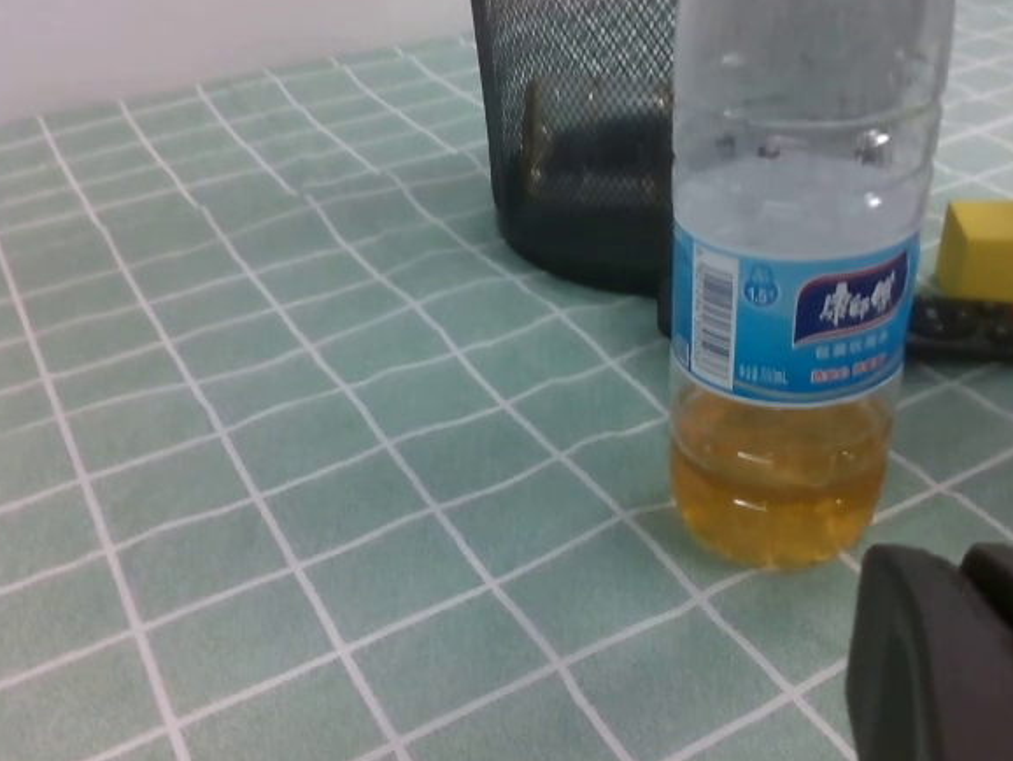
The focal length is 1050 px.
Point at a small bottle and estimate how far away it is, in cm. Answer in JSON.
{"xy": [812, 65], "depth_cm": 23.6}
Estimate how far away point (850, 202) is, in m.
0.25
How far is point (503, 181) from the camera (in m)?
0.49
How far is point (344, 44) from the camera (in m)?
0.77
